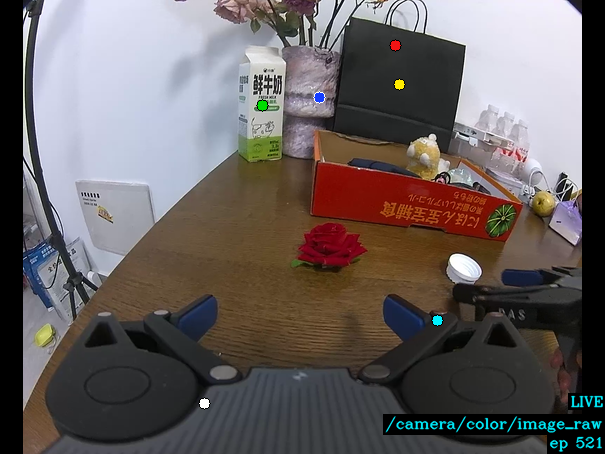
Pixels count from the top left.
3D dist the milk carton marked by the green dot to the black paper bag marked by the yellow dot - 274 mm
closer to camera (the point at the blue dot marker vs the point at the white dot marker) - The point at the white dot marker
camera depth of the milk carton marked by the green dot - 441 mm
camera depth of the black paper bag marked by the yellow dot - 435 mm
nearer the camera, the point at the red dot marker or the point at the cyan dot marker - The point at the cyan dot marker
